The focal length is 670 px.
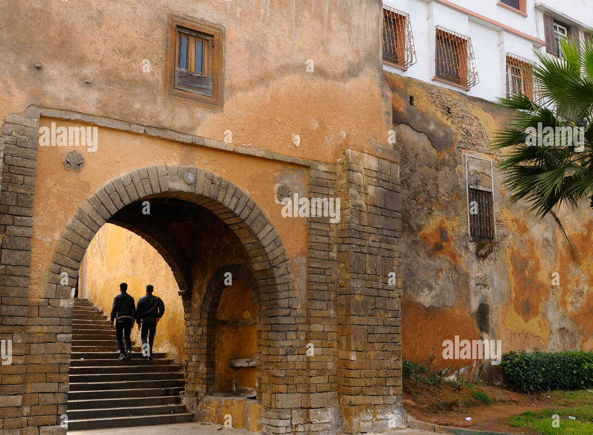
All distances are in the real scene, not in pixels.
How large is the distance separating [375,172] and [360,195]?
582 mm

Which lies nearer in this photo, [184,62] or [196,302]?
[184,62]

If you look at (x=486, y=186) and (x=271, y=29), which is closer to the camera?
(x=271, y=29)

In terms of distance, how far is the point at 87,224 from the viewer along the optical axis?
26.4 ft

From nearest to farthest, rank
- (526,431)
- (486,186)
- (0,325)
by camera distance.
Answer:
(0,325) → (526,431) → (486,186)

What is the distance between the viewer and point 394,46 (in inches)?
642

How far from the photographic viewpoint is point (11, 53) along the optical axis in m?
7.69

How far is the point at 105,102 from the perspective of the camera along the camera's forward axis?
8315mm

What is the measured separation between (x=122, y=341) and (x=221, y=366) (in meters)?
2.26

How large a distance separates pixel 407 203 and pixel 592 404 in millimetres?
4776

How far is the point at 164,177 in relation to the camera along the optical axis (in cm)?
870

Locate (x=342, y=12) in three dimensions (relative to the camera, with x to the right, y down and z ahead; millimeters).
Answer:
(728, -3256, 10790)

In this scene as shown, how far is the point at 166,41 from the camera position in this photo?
29.3ft

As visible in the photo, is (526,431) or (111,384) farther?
(111,384)

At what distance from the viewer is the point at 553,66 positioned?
31.5ft

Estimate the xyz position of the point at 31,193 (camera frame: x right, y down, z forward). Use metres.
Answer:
(-2.97, -0.27, 7.64)

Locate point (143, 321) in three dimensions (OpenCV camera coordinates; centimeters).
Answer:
(-296, 201, 1305)

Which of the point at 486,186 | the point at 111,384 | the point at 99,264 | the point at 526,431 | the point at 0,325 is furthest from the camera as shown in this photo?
the point at 99,264

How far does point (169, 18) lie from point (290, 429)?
5779 millimetres

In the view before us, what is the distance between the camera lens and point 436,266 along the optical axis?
1257cm

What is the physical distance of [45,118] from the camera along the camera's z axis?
789cm

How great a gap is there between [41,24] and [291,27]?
3709 mm

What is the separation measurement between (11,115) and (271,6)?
4190 mm
